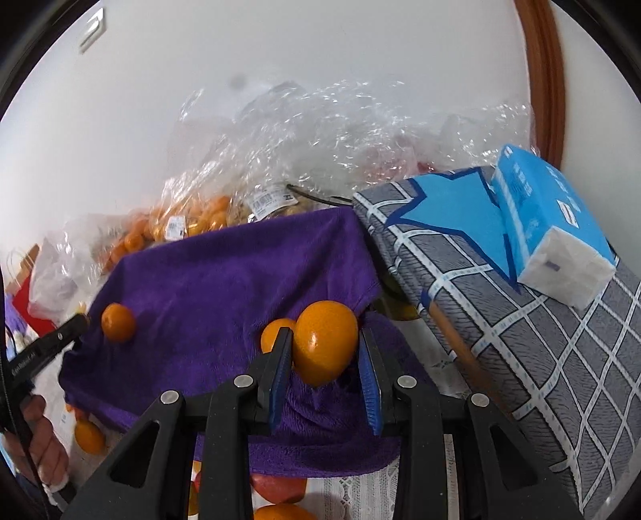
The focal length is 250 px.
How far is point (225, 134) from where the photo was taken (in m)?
0.312

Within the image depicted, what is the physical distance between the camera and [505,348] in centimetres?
9.2

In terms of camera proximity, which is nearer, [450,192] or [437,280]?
[437,280]

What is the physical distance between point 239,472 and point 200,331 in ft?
0.568

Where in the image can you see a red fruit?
(279, 486)

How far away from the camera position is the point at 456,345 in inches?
4.88

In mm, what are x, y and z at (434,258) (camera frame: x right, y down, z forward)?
(67, -9, 141)

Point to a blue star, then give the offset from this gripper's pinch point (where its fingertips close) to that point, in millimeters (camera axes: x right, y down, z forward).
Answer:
[468, 212], offset (126, -90, 57)

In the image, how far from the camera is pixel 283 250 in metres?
0.236

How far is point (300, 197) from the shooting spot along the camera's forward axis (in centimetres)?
27.5

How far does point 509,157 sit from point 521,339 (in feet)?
0.606

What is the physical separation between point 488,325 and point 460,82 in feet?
1.263

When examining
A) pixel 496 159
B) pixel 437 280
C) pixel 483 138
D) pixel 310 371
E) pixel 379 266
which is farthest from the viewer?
pixel 483 138

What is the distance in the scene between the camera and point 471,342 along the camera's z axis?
0.108 meters

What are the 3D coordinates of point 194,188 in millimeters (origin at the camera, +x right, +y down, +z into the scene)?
(-204, -131, 330)

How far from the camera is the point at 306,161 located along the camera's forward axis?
295 millimetres

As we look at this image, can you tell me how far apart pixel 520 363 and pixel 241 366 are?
0.566 ft

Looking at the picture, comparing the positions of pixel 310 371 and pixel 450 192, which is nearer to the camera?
pixel 310 371

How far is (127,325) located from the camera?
0.188 metres
